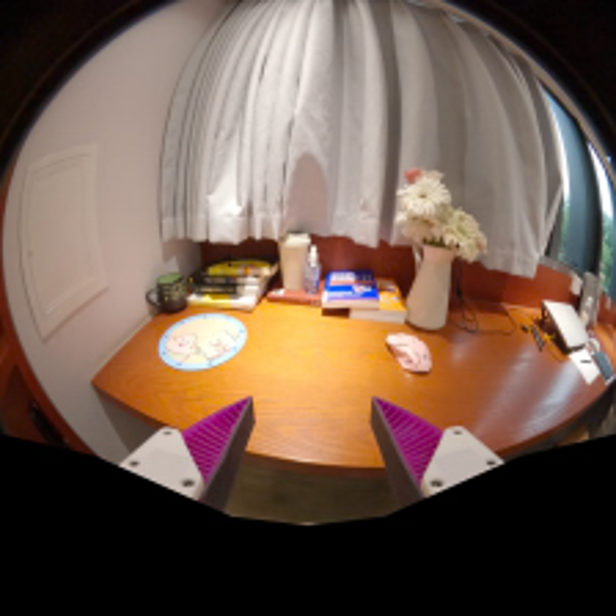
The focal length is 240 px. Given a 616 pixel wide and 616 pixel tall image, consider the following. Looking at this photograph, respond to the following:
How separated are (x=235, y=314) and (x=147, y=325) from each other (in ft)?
0.865

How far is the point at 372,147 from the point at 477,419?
24.20 inches

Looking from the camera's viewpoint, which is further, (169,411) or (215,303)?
(215,303)

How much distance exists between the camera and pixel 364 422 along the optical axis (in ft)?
1.132

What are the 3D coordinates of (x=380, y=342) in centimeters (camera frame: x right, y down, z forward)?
(16.5, 8.0, 53.0)

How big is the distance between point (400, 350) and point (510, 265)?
19.04 inches

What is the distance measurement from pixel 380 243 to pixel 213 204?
50.5cm

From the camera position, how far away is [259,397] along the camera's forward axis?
38.9cm

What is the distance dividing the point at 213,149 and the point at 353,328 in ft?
1.886

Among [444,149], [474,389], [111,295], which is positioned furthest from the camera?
[444,149]

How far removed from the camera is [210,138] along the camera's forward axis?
1.488 ft

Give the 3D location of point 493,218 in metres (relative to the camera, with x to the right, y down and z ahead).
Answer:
(0.524, -0.251, 0.489)

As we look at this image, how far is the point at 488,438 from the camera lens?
27.3cm

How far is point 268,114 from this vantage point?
1.405ft

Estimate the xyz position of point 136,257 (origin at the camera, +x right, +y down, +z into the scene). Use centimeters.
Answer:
(-45.2, -13.1, 50.0)

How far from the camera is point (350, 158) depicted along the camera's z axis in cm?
58.6

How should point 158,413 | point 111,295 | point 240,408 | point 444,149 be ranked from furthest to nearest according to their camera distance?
point 444,149, point 111,295, point 158,413, point 240,408

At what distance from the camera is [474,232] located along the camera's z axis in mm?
406

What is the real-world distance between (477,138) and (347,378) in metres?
0.778

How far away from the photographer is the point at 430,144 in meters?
0.459

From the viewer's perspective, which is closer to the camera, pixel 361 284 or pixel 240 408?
pixel 240 408

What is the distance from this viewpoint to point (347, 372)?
1.468ft

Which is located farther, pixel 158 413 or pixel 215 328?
pixel 215 328
